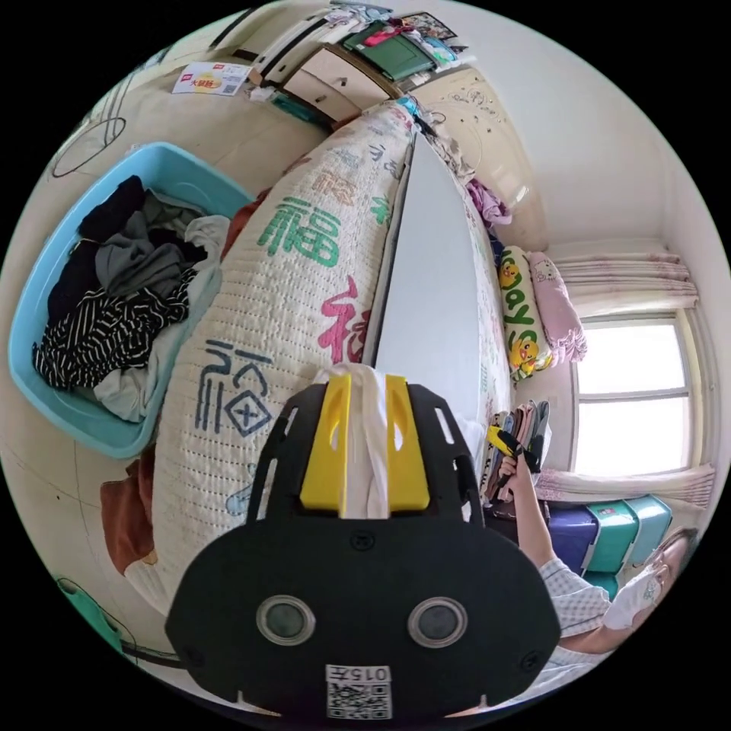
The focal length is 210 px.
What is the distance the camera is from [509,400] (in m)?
1.371

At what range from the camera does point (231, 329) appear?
0.552 feet

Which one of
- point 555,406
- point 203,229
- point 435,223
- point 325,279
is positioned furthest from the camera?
point 555,406

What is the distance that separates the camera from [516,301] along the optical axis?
50.90 inches

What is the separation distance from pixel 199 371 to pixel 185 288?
34.5 centimetres

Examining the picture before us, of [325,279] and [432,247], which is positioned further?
[432,247]

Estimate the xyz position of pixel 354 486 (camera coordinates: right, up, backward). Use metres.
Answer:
(-0.015, -0.124, -0.213)

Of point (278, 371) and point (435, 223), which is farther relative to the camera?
point (435, 223)

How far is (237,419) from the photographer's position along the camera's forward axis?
158mm

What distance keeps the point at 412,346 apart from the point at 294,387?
0.196 metres

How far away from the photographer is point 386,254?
0.318 metres

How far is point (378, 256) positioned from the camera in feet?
1.024

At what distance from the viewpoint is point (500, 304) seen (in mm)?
1329

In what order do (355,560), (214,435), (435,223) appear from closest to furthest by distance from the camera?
1. (355,560)
2. (214,435)
3. (435,223)

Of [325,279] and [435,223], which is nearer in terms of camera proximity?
[325,279]

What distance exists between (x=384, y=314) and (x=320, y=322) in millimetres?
95

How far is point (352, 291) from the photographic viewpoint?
266 millimetres

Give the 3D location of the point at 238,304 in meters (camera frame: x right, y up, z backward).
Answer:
(-0.122, 0.064, -0.175)

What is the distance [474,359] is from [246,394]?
1.953ft

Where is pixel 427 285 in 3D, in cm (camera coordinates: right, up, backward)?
(11.6, 16.7, -38.5)

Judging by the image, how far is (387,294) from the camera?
29.1cm

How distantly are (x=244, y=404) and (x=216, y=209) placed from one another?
536 millimetres

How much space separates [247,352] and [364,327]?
0.500 ft
